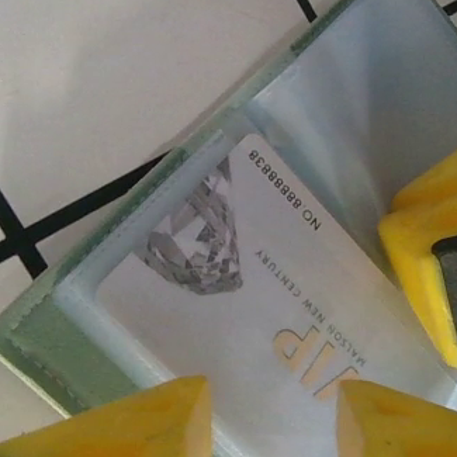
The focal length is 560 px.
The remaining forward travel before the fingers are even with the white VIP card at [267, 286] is 0.037 m.
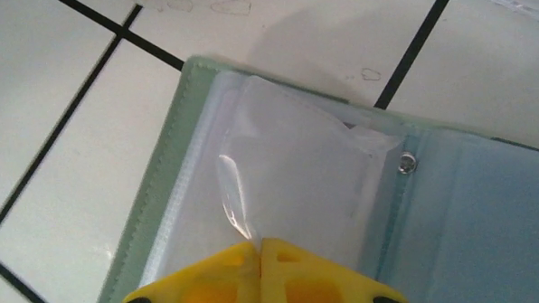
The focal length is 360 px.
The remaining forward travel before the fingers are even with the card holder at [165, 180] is 0.037 m.
